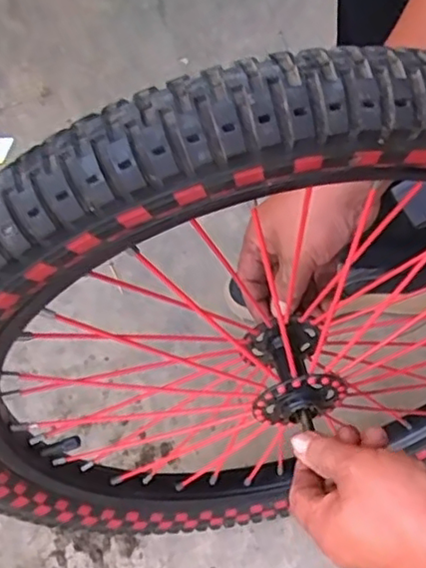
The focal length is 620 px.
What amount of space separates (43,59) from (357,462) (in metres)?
0.930

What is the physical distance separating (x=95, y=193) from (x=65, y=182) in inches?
0.53

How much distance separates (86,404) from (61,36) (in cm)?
66.2

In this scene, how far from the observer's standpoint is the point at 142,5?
41.96 inches

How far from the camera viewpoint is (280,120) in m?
0.246

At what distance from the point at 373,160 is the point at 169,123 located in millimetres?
89

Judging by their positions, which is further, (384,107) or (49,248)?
(49,248)

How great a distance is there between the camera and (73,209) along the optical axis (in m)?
0.261

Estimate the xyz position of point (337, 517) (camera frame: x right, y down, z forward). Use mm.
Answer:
(73, 134, 352)

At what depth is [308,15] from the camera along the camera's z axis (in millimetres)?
1033

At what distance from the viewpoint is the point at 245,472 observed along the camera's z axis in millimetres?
606

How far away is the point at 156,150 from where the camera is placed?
250mm

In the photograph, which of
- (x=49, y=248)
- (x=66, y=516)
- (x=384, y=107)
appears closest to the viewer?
(x=384, y=107)

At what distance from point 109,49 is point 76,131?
33.16 inches

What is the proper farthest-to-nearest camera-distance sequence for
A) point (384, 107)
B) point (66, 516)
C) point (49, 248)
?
point (66, 516) → point (49, 248) → point (384, 107)

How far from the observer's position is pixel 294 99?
244 mm

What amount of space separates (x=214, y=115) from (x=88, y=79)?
85.9 cm

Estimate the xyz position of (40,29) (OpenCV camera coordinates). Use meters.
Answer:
(-0.290, -0.437, 1.089)

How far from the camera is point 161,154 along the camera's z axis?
0.251 m

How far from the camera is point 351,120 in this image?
0.811 ft

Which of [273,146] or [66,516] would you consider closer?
[273,146]

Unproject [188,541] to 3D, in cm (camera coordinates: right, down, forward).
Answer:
(-2.3, 26.6, 65.0)
